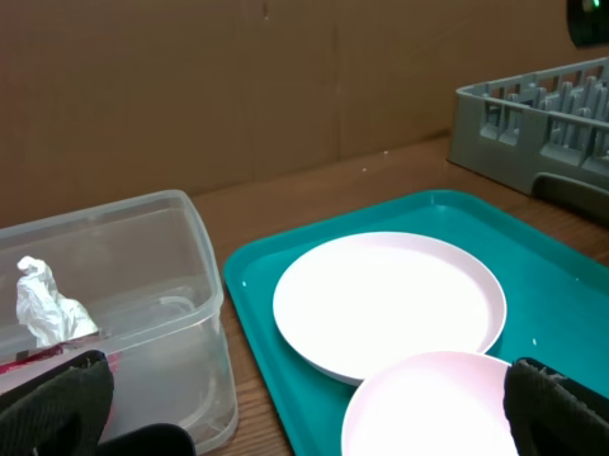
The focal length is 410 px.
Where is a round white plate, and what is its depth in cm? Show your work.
Location: (387, 297)
Edge pixels: (280, 328), (491, 274)
Size in the image = sqrt((491 - 280)^2 + (328 - 274)^2) = 218 px
True size ≈ 18.3 cm
Distance from the camera = focal length * true size / size in the image = 410 * 18.3 / 218 = 34.4 cm
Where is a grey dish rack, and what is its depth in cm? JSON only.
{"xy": [556, 134], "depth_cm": 46.4}
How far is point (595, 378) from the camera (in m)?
0.275
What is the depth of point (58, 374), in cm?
7.8
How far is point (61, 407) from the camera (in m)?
0.076
